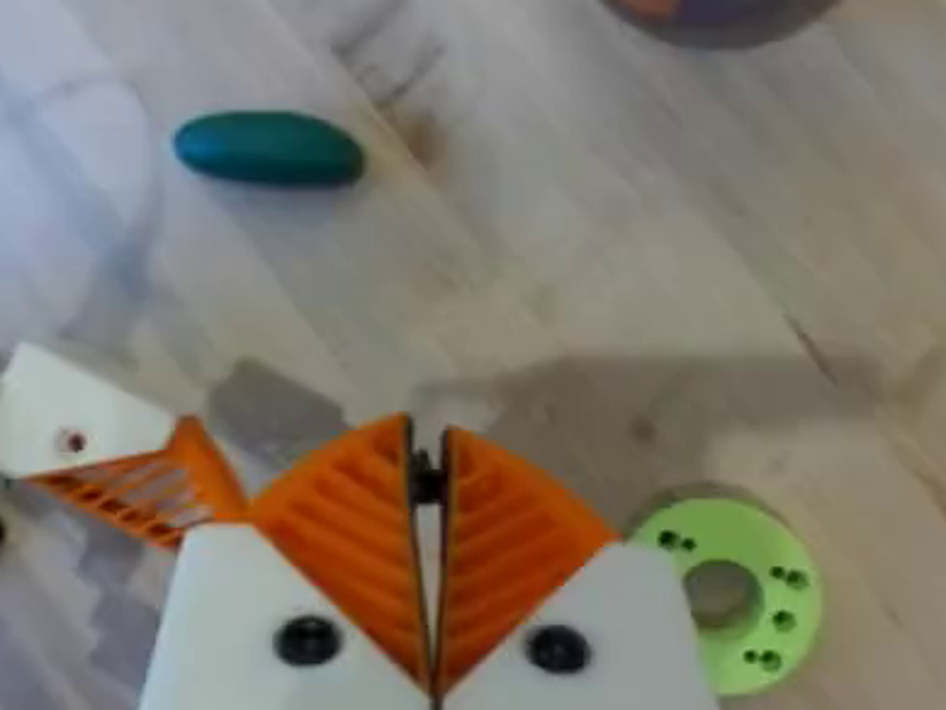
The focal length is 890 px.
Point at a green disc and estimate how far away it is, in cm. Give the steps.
Position in the image: (740, 558)
Edges: (692, 500), (789, 671)
Apparent size = sqrt((789 - 692)^2 + (671 - 500)^2) = 197 px
Physical size ≈ 8.8 cm
Distance = focal length * physical size / apparent size = 890 * 8.8 / 197 = 39.8 cm
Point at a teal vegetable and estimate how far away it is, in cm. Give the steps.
Position in the image: (276, 149)
Edges: (176, 149), (361, 149)
Apparent size = 361 - 176 = 185 px
Physical size ≈ 8.8 cm
Distance = focal length * physical size / apparent size = 890 * 8.8 / 185 = 42.3 cm
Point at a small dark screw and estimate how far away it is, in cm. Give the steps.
Position in the image: (307, 640)
Edges: (276, 640), (341, 640)
Apparent size = 341 - 276 = 65 px
Physical size ≈ 1.0 cm
Distance = focal length * physical size / apparent size = 890 * 1.0 / 65 = 13.7 cm
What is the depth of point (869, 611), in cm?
41.4
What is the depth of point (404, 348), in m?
0.435
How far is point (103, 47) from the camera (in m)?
0.447
